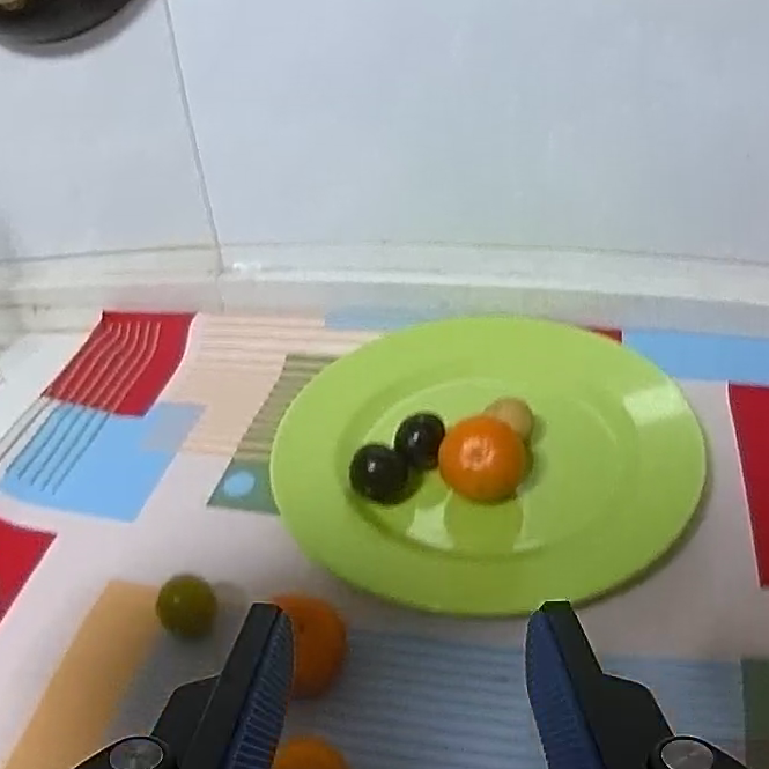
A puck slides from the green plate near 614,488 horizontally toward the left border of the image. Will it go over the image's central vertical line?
yes
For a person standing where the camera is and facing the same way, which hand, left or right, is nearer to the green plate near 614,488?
right
